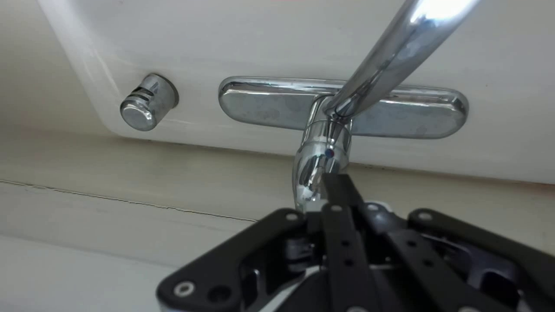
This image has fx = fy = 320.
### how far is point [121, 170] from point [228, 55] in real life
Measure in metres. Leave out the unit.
0.230

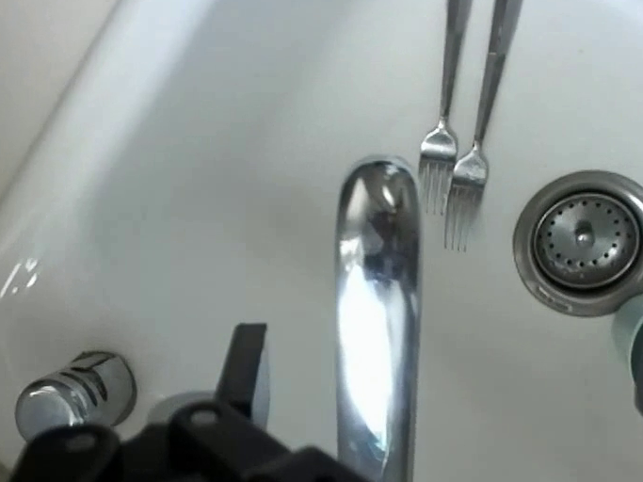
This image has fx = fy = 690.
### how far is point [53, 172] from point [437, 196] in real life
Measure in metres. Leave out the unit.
0.291

